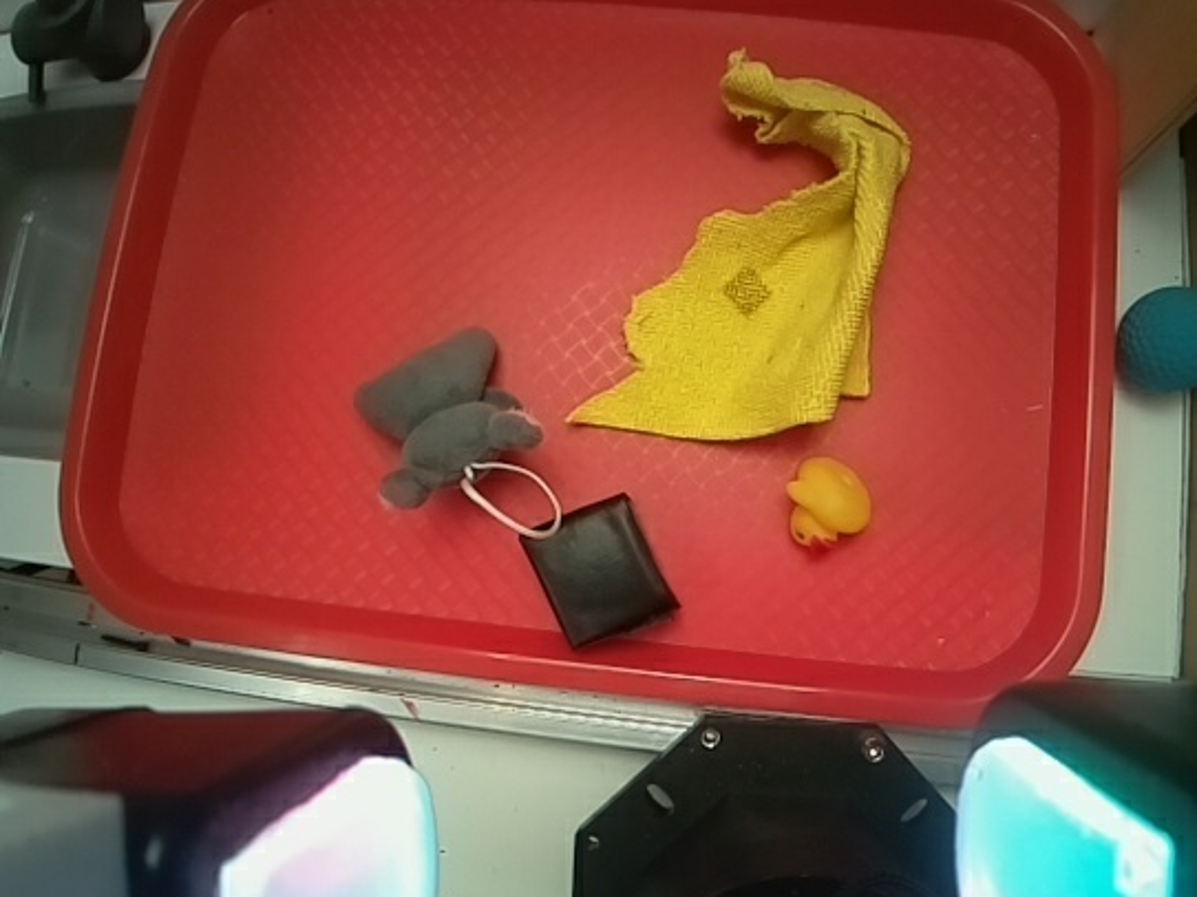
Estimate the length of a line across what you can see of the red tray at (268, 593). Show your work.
Actual span ≈ 41.1 cm
Edge pixels: (101, 269), (1113, 364)
Span in pixels = √((1113 − 101)² + (364 − 269)²) = 1016 px
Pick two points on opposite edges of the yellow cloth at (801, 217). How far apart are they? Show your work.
Actual span ≈ 14.6 cm
Edge pixels: (702, 441), (857, 94)
Span in pixels = √((857 − 702)² + (441 − 94)²) = 380 px
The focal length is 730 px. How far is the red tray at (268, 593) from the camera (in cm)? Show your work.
Depth = focal length × actual span / span in pixels = 730 × 41.1 / 1016 = 29.5 cm
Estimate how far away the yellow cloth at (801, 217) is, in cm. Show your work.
Depth = focal length × actual span / span in pixels = 730 × 14.6 / 380 = 28.0 cm
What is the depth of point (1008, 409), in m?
0.28
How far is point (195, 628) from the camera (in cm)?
27.9
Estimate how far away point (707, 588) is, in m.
0.28
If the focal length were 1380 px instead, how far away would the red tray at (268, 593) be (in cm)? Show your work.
Depth = focal length × actual span / span in pixels = 1380 × 41.1 / 1016 = 55.8 cm
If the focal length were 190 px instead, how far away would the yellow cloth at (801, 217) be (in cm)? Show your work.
Depth = focal length × actual span / span in pixels = 190 × 14.6 / 380 = 7.3 cm
